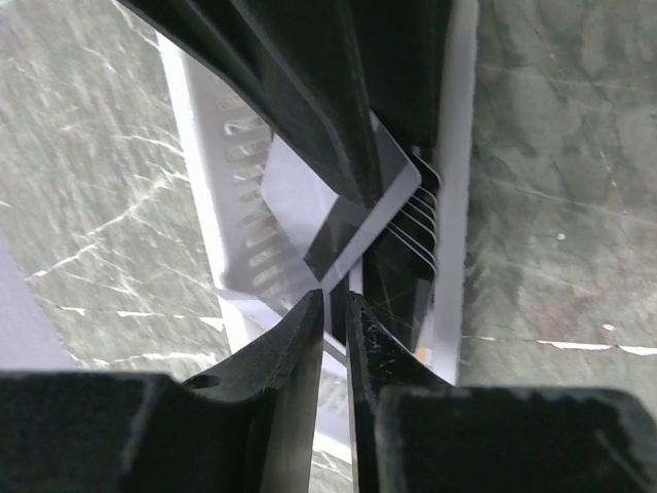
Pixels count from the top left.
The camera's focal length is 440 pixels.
From the viewpoint of this photo, the point at [566, 303] is 15 cm away.
Judging by eye, the point at [87, 149] is 29 cm from the camera.
When the point at [632, 121] and the point at [469, 372] are compared by camera distance, the farther is the point at [469, 372].
When the point at [15, 49] and the point at [344, 58] are compared by camera distance, the farther is the point at [15, 49].
